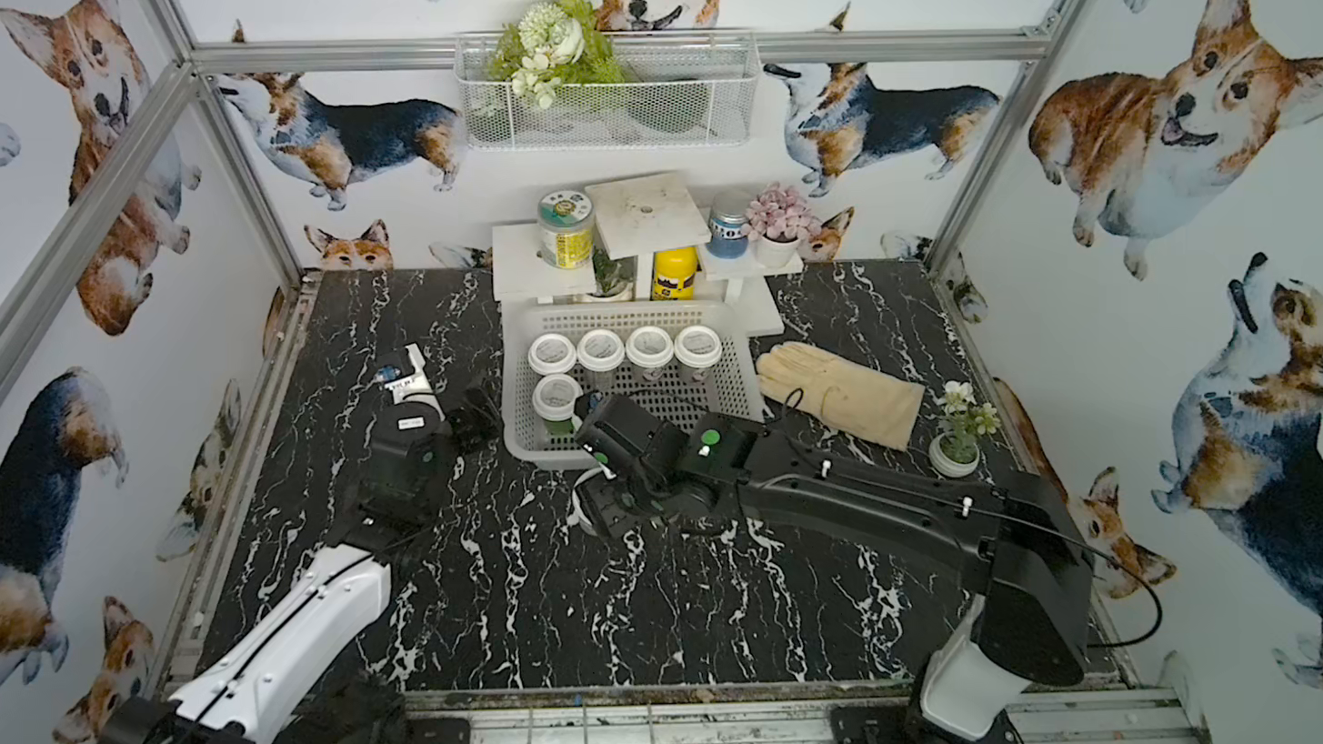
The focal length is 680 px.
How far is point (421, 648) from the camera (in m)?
0.83
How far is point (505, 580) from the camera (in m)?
0.88
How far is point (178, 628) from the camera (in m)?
0.90
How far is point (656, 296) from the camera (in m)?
1.14
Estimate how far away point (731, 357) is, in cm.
101.1
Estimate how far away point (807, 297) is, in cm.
120.3
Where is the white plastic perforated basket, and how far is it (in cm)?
(734, 391), 98.7 cm
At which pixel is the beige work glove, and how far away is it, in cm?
(823, 380), 107.7 cm
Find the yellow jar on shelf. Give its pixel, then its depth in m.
(675, 273), 1.099 m
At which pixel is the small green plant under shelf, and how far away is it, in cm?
(611, 275), 112.4 cm
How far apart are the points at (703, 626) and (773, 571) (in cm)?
11.9
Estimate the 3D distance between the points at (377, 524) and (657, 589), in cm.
41.0
